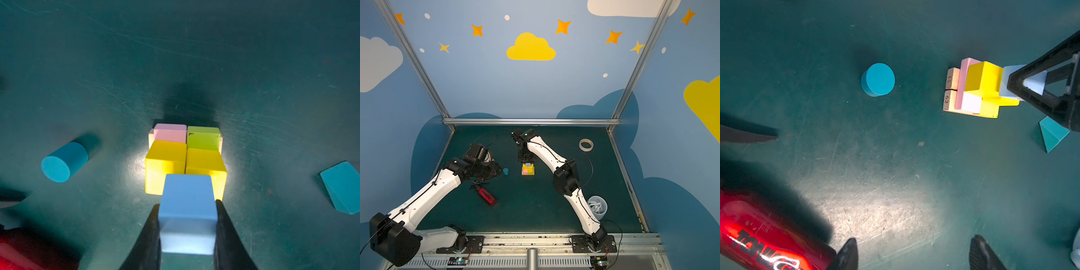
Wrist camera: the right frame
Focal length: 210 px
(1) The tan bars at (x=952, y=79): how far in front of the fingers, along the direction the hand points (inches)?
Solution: I'd say 7.8 inches.
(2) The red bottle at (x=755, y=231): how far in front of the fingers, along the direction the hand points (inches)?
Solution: I'd say 2.3 inches.
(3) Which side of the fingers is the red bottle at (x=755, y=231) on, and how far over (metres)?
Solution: 0.127 metres left or so.
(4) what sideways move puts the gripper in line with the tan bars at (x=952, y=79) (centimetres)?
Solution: 5.2 centimetres right, approximately.
